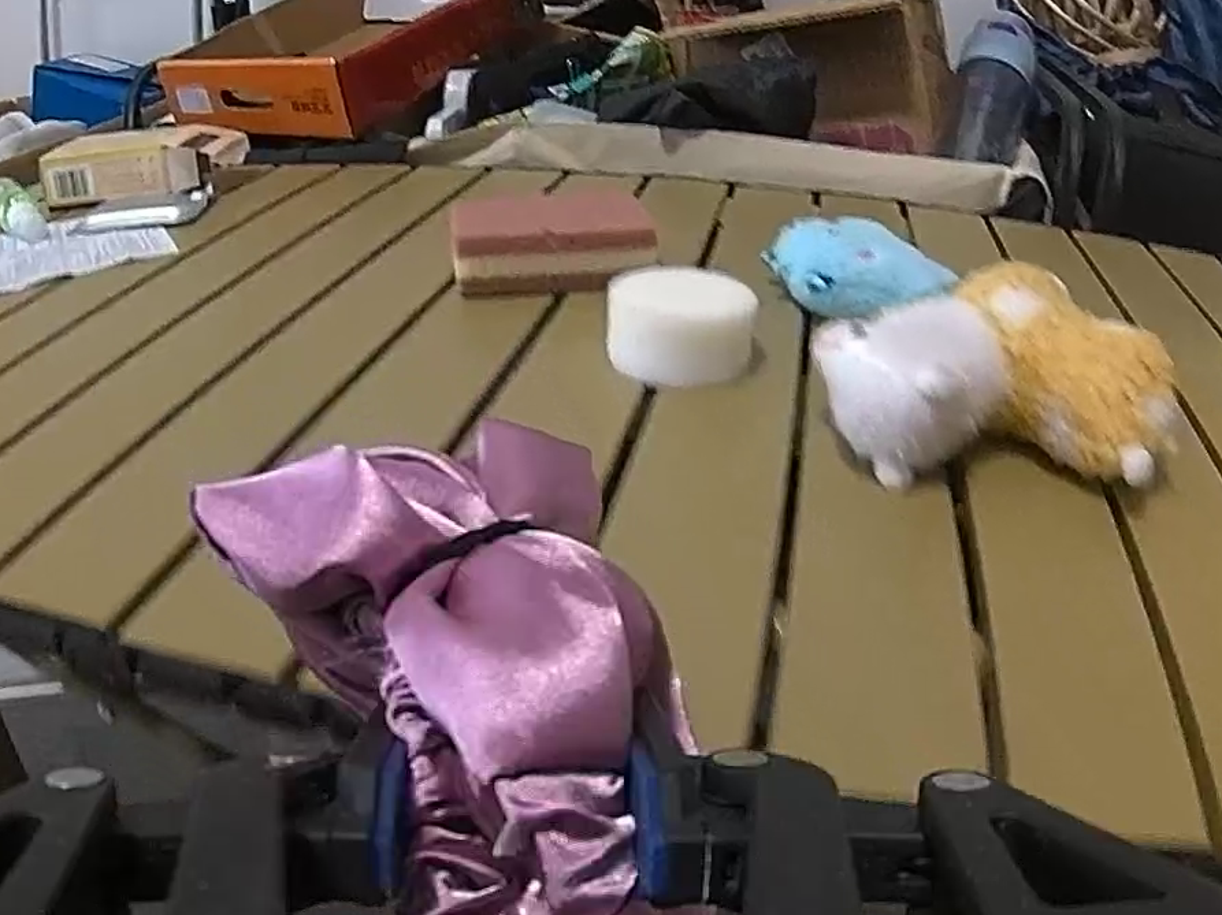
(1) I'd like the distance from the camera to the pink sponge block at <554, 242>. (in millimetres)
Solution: 489 millimetres.
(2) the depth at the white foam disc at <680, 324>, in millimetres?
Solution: 398 millimetres.
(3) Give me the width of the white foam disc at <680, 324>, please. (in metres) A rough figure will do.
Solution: 0.06 metres.
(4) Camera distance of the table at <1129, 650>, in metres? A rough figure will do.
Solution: 0.26 metres.
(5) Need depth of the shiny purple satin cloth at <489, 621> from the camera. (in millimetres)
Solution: 126 millimetres.
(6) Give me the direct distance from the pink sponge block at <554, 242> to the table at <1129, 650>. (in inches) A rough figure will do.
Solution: 13 inches.
